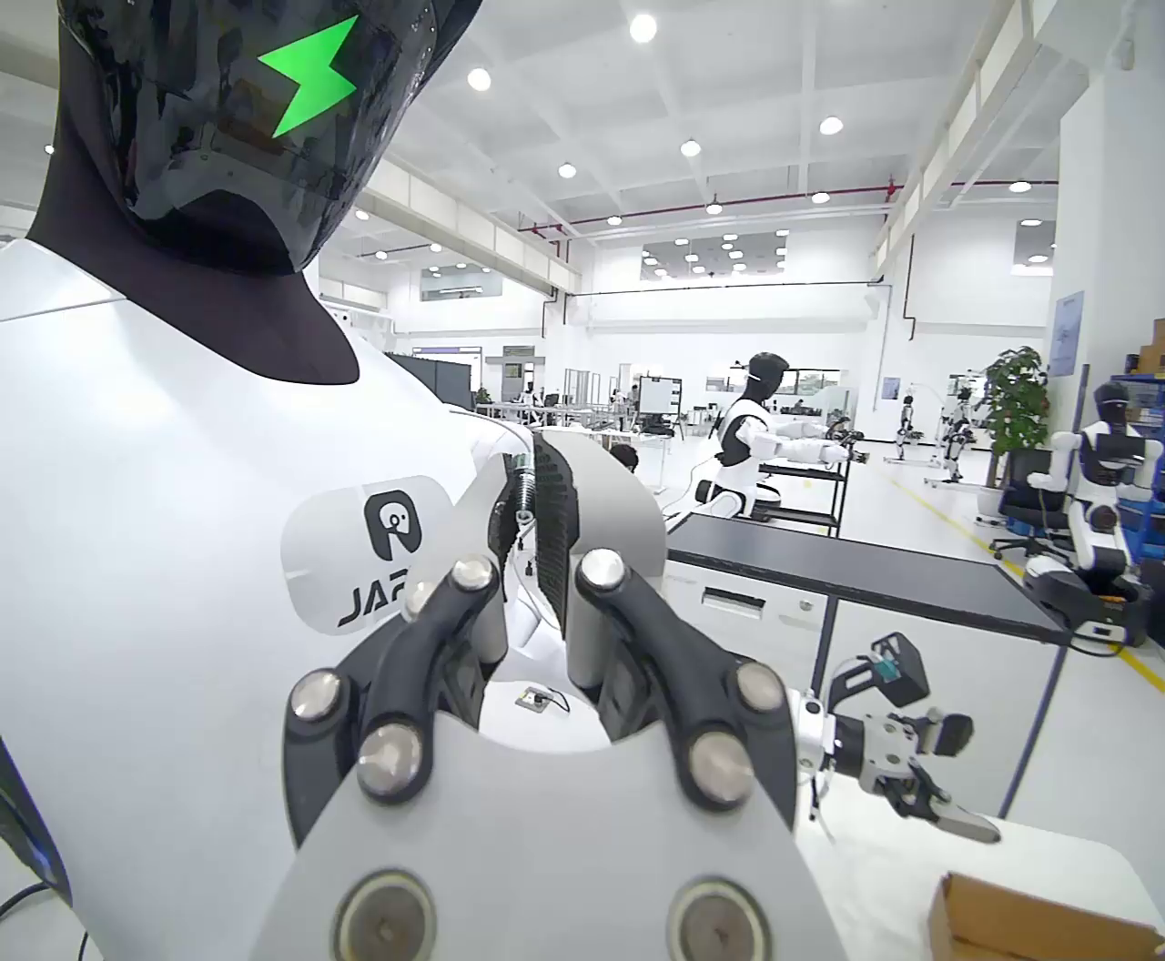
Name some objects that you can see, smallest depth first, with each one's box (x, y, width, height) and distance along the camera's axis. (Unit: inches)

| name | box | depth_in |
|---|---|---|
| white humanoid robot | [0, 0, 841, 961] | 6.1 |
| white humanoid robot | [697, 352, 154, 169] | 80.2 |
| green potted plant | [983, 347, 65, 141] | 143.9 |
| white humanoid robot | [925, 387, 50, 100] | 206.2 |
| white humanoid robot | [895, 395, 27, 66] | 233.3 |
| whiteboard | [639, 376, 44, 39] | 262.0 |

